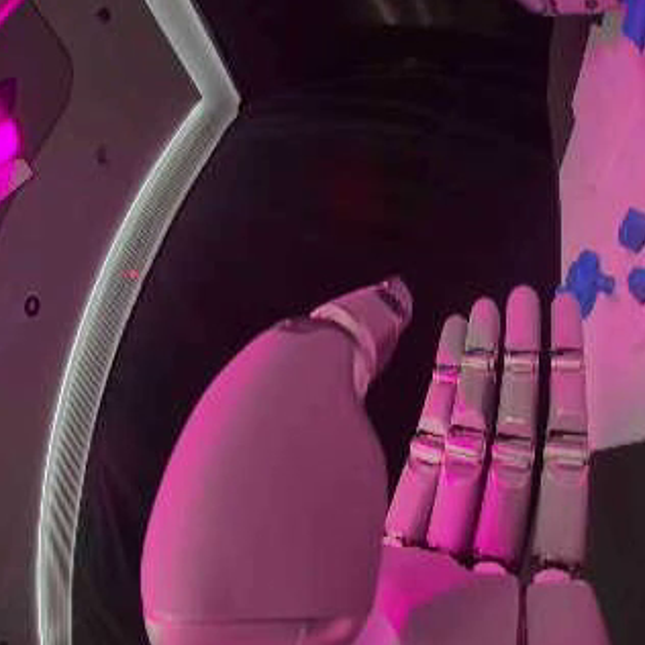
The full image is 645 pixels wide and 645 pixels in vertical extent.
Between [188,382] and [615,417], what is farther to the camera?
[188,382]

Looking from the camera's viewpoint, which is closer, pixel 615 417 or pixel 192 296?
pixel 615 417

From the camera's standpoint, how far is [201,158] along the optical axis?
1.571 metres

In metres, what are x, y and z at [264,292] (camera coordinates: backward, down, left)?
(-0.994, -0.087, 0.207)

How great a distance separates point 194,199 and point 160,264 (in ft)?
1.097

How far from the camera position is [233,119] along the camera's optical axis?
1634mm

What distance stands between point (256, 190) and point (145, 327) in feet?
2.480

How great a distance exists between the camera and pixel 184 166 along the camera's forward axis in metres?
1.515

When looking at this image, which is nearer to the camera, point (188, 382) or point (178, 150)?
point (188, 382)

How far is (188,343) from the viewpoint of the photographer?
109.5 cm

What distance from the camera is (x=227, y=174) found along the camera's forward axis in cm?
138.3

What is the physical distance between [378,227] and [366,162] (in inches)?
11.47

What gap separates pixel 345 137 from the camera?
110.4 centimetres

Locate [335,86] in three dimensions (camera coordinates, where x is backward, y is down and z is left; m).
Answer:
(-1.283, -0.981, -0.030)

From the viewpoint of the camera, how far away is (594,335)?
0.170 metres

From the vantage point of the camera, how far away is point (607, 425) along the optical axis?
0.128m

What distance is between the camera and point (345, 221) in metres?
0.945

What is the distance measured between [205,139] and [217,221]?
0.653 meters

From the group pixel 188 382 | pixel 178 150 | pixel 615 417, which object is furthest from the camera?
pixel 178 150

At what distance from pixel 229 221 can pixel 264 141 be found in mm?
411

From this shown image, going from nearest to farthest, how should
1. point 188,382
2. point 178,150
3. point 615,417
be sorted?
point 615,417 < point 188,382 < point 178,150

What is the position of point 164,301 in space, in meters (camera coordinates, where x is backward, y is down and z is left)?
(-1.268, -0.107, 0.773)
